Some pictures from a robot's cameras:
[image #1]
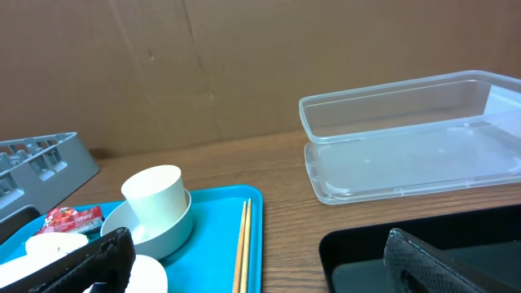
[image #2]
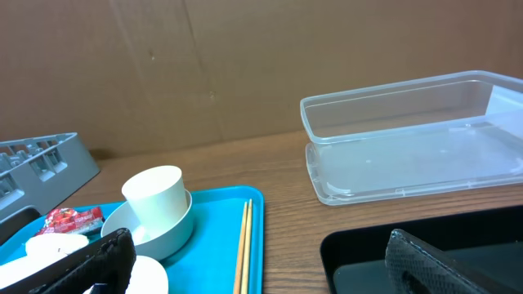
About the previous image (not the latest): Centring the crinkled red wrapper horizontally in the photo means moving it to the right.
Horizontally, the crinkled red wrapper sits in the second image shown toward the left.
